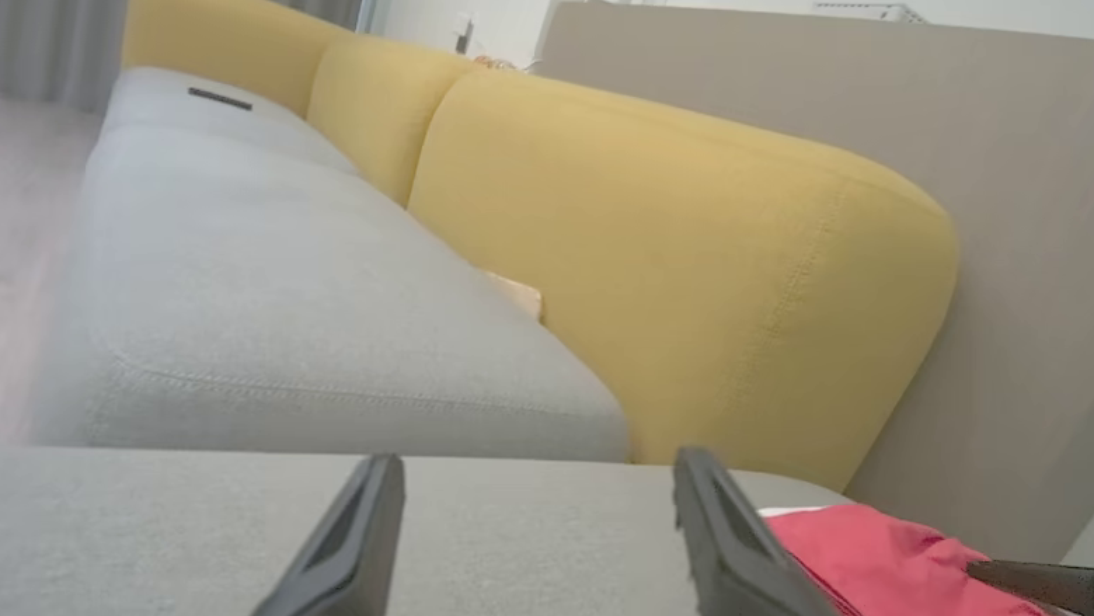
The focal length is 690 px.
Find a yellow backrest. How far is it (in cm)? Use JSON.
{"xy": [737, 257], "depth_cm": 75.1}
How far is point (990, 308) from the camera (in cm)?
81.9
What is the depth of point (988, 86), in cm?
84.4
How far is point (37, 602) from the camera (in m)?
0.237
